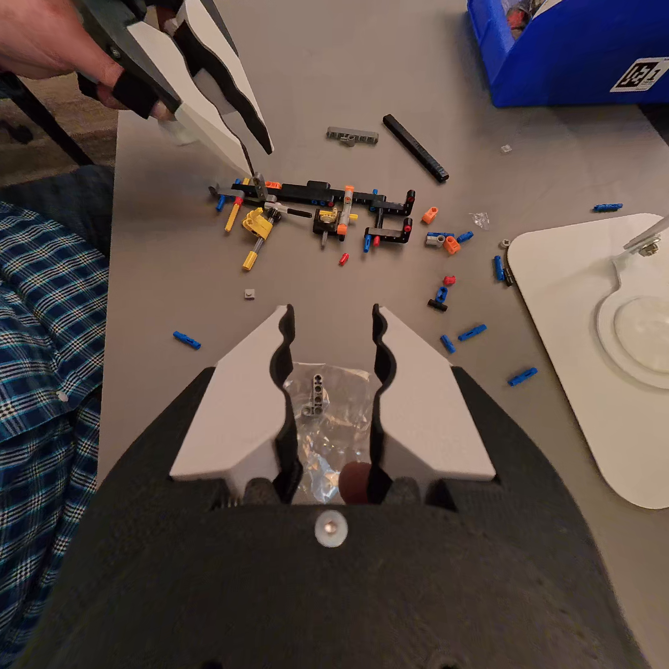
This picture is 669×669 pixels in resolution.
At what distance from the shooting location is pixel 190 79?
195 millimetres

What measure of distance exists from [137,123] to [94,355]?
0.26 metres

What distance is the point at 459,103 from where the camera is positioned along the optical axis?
319 millimetres

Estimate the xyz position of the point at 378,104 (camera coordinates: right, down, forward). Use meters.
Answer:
(0.050, -0.262, 0.319)

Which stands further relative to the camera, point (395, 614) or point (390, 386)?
point (390, 386)

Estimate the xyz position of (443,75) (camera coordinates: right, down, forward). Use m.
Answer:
(0.129, -0.307, 0.333)

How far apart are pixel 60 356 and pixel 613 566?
439 millimetres

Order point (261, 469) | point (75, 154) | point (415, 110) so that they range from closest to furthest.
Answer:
point (261, 469), point (415, 110), point (75, 154)

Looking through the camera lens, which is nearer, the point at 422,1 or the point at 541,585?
the point at 541,585

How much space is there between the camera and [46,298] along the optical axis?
24.3cm

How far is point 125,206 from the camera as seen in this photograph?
0.905ft

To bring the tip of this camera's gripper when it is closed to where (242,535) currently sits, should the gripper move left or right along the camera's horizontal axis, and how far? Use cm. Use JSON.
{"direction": "left", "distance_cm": 1.6}

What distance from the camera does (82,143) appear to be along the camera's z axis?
123.9cm

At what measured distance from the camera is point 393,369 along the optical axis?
0.307ft

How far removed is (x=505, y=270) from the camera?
0.25m

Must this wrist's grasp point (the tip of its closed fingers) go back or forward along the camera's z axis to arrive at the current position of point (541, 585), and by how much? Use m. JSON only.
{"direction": "back", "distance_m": 0.109}

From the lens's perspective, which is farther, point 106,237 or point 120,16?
point 106,237

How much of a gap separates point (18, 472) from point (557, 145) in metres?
0.54

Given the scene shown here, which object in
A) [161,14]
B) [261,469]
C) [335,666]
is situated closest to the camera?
[335,666]

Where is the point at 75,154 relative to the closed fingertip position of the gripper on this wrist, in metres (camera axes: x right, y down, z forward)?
(-0.561, -0.374, 0.454)

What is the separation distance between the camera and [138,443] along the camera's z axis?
6.8 centimetres

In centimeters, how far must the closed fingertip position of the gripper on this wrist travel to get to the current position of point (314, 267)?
11.4

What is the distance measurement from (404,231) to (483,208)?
9.9cm

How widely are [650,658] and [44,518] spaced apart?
403mm

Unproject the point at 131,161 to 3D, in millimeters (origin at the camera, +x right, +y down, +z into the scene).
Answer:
(-212, -181, 293)

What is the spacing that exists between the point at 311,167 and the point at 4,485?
1.123 ft

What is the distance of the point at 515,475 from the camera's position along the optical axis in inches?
2.44
